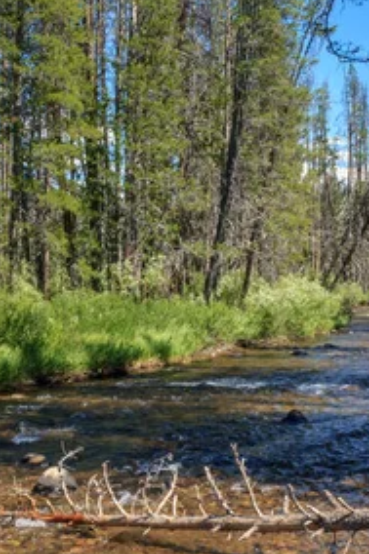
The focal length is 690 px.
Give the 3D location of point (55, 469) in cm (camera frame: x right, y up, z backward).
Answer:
(-142, -215, -774)

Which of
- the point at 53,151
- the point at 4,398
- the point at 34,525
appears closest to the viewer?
the point at 34,525

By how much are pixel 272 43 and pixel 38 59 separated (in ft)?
29.8

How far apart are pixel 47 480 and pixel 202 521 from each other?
343cm

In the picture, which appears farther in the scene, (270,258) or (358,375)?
(270,258)

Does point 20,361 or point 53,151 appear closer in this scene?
point 20,361

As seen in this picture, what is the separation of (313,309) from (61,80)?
1289 cm

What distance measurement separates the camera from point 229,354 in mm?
22798

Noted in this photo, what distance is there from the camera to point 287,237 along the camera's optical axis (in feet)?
115

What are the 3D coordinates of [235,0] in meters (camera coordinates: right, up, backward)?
(2.09, 10.84, -28.57)

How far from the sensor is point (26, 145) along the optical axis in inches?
932

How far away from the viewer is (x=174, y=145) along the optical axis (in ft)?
82.8

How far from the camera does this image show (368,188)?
7680 millimetres

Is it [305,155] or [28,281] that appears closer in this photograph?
[28,281]

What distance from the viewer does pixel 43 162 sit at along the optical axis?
76.3 ft

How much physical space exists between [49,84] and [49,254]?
227 inches

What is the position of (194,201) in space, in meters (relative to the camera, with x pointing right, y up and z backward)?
(0.42, 2.80, -26.84)

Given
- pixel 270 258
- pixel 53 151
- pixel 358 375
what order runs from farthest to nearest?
1. pixel 270 258
2. pixel 53 151
3. pixel 358 375

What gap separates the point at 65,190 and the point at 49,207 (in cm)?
156

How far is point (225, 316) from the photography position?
23.9 m

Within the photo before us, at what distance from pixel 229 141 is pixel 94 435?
1891 cm

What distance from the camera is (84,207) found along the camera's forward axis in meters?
24.6

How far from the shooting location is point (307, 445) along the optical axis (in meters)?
9.53
